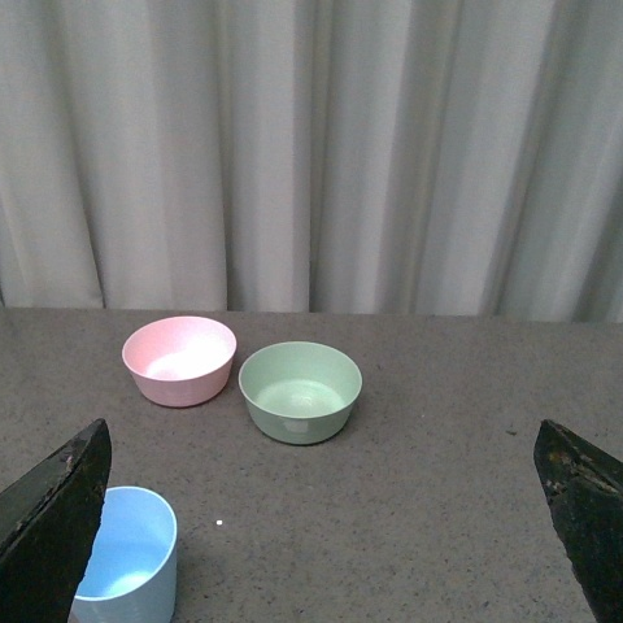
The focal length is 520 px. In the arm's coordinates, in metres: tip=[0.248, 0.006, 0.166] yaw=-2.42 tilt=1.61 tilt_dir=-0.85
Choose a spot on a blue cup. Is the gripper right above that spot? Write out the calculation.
Blue cup: at (129, 558)
Going straight down, the gripper lands: below the picture
Error right in the picture ≈ -0.117 m
Error up in the picture ≈ 0.165 m
Picture right, in the arm's axes = (cos(yaw), sin(yaw)) = (cos(-2.42), sin(-2.42)) = (-0.751, -0.661)
Picture up, in the arm's axes = (-sin(yaw), cos(yaw)) = (0.661, -0.751)
Move = error right × picture right + error up × picture up = -0.117 × (-0.751, -0.661) + 0.165 × (0.661, -0.751) = (0.197, -0.047) m
Goal = tip + move = (0.248, 0.006) + (0.197, -0.047) = (0.445, -0.041) m
Distance to move = √(0.197² + (-0.047)²) = 0.203 m
Lined up (within 0.02 m)? 0.203 ≥ 0.02, so no
